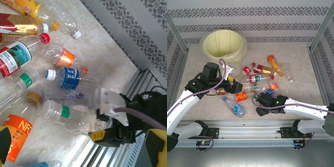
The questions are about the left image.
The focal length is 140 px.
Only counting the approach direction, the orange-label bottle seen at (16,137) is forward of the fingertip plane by 11.9 centimetres.
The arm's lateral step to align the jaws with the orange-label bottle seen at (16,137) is 11.7 centimetres left.
